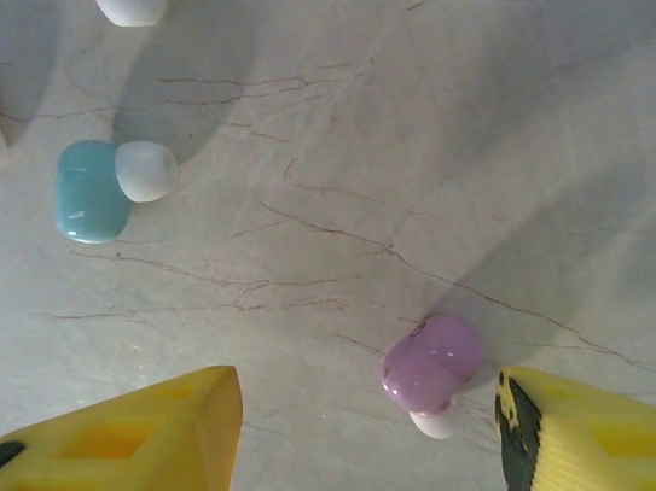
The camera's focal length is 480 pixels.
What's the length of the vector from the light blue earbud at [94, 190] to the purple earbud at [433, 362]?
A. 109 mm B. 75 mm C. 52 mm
B. 75 mm
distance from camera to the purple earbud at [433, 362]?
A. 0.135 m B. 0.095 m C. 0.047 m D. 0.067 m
B. 0.095 m
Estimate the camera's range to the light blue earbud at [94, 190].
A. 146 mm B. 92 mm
B. 92 mm
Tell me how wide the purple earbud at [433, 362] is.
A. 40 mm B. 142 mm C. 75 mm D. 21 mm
D. 21 mm
